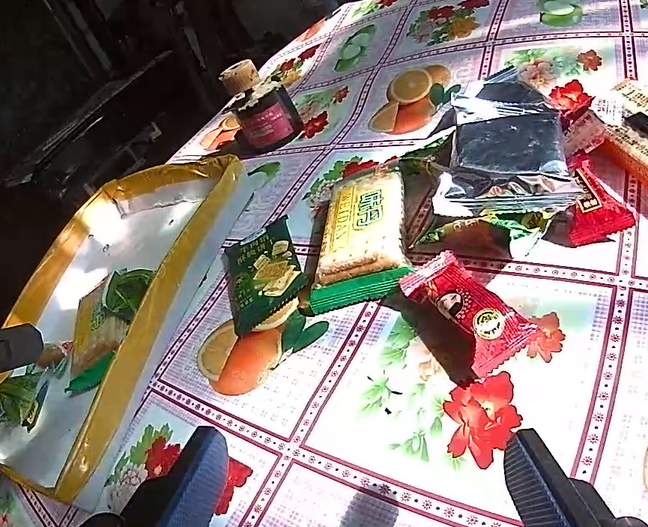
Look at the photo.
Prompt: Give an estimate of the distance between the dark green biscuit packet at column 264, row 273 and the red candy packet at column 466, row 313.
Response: 142 mm

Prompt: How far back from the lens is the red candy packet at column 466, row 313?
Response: Somewhere near 190 mm.

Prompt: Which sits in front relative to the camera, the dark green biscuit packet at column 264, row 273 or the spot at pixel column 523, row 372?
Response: The spot at pixel column 523, row 372 is in front.

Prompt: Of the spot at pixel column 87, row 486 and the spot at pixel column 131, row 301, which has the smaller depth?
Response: I'd say the spot at pixel column 87, row 486.

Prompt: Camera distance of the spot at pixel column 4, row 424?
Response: It's roughly 308 mm from the lens.

